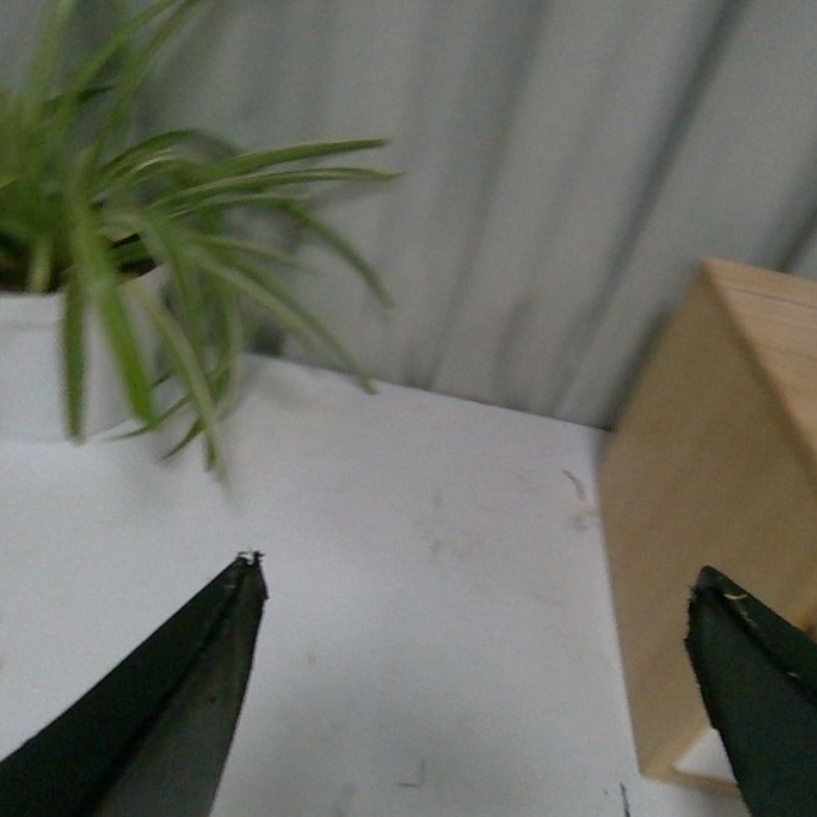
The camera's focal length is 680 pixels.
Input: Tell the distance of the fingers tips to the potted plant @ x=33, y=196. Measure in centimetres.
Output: About 43.3 centimetres
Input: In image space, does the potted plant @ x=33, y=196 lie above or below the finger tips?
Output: Above
